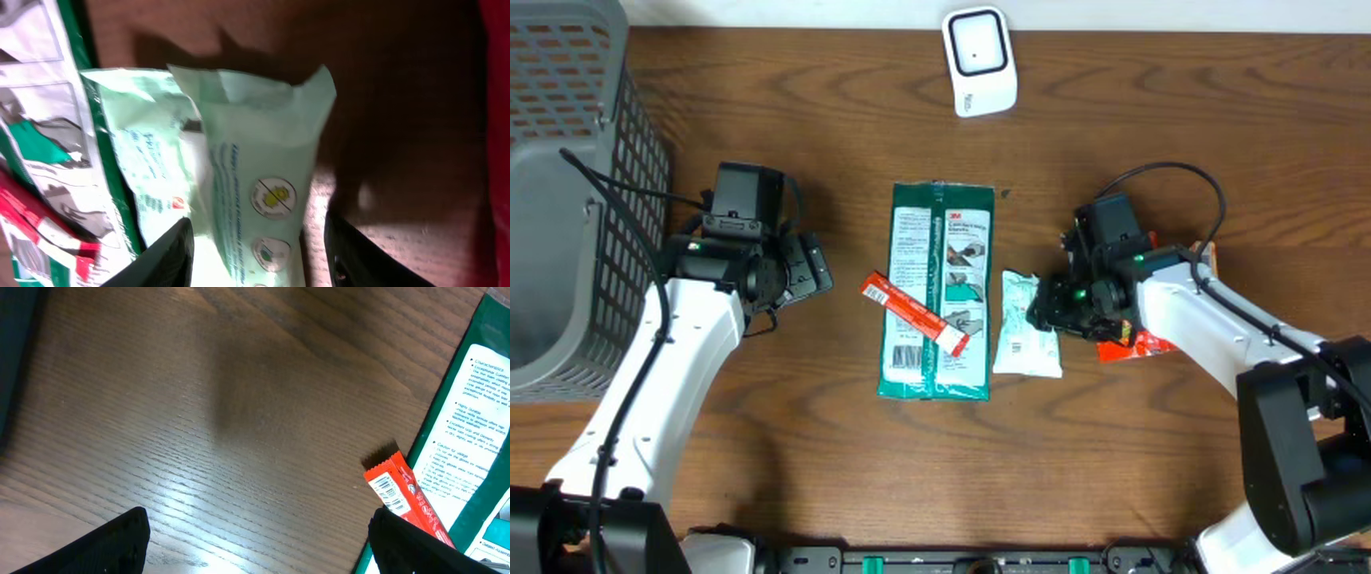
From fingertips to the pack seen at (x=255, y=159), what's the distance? 3.6 cm.
